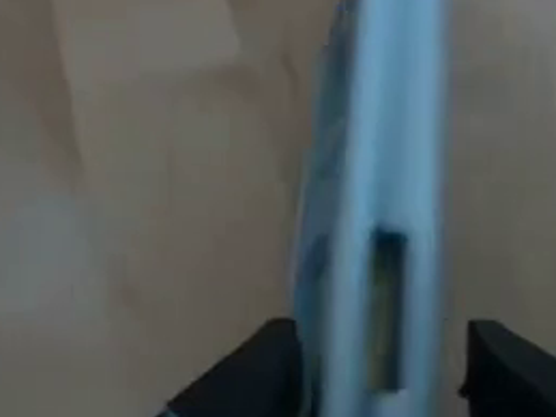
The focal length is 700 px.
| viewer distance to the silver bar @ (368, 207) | 10.0 centimeters |
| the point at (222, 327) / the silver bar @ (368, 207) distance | 5.4 centimeters |
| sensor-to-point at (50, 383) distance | 13.7 centimeters |
